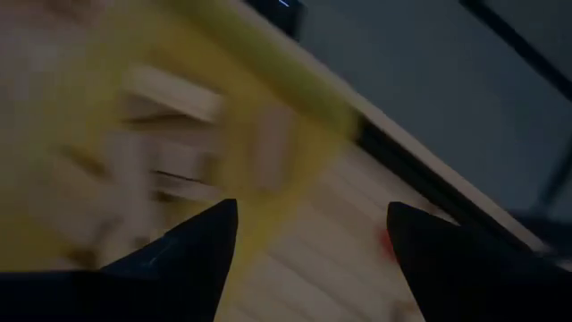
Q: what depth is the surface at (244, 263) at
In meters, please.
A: 0.263 m
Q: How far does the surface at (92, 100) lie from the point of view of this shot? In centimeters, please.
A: 25.0 cm
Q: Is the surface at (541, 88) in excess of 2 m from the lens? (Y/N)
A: N
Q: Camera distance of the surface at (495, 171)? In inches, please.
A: 46.6 in
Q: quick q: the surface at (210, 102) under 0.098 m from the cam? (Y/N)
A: N
